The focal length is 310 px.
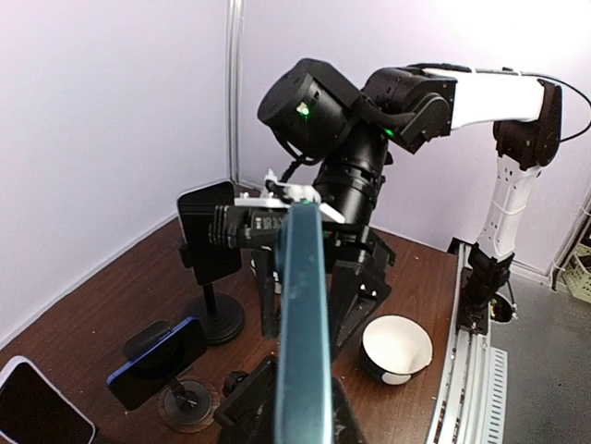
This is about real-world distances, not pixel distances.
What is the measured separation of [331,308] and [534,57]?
2.276 feet

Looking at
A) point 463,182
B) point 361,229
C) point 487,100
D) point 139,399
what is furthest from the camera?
point 463,182

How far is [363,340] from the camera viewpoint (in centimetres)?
43.8

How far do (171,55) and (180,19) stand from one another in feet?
0.31

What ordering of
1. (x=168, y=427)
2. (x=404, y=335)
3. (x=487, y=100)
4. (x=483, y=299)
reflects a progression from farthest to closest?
1. (x=483, y=299)
2. (x=404, y=335)
3. (x=168, y=427)
4. (x=487, y=100)

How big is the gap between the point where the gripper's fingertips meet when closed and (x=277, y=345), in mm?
424

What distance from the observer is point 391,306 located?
0.58 m

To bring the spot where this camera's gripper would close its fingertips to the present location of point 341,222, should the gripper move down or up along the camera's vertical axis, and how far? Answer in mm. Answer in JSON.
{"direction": "up", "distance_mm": 60}

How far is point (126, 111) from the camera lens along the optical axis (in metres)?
0.57

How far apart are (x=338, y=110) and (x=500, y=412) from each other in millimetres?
513

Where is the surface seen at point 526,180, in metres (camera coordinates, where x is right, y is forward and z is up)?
(0.338, 0.386, 0.076)

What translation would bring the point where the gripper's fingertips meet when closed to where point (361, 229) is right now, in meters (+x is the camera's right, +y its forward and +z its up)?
(0.039, 0.122, 0.054)

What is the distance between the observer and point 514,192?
1.327 feet

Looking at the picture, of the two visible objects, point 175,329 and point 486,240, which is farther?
point 486,240

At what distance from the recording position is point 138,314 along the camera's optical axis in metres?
0.51

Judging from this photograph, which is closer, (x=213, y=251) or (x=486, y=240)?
(x=213, y=251)

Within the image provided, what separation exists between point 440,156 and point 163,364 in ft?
2.34

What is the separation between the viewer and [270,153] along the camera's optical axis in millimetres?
913

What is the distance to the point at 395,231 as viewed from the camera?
852 millimetres

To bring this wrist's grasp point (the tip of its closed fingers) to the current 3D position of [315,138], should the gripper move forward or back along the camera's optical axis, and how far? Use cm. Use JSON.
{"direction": "forward", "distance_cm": 13.9}

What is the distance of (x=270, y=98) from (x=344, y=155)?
0.259ft

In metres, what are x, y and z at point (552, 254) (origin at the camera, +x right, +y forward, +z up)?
(0.662, 0.646, -0.063)

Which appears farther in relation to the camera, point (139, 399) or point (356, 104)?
point (139, 399)

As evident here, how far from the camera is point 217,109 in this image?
2.761 feet

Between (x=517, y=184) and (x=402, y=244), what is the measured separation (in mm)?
385

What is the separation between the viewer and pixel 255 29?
73.7 cm

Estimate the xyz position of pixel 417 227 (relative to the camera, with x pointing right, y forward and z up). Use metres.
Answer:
(0.311, 0.813, 0.011)
